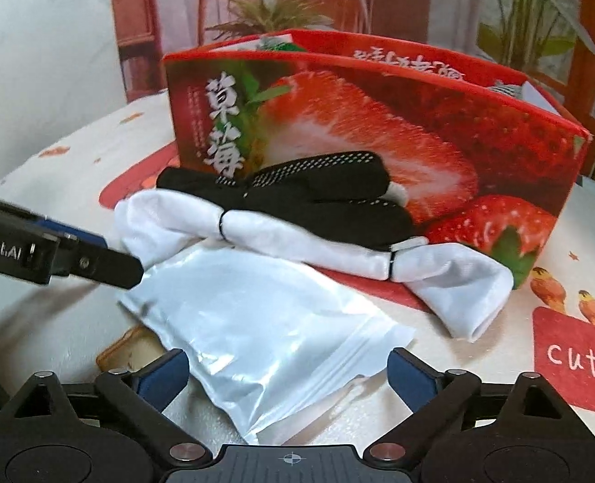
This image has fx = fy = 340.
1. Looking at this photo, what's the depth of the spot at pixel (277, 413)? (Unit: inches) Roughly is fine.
6 in
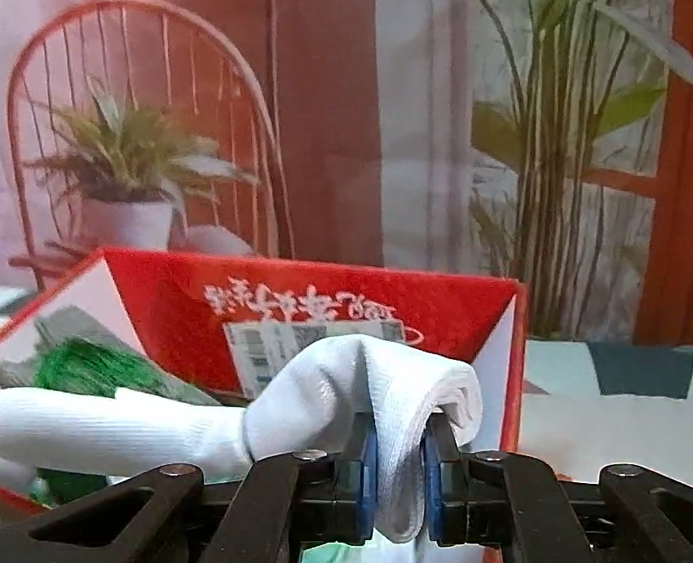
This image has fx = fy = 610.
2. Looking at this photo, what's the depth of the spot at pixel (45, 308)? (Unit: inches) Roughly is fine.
15 in
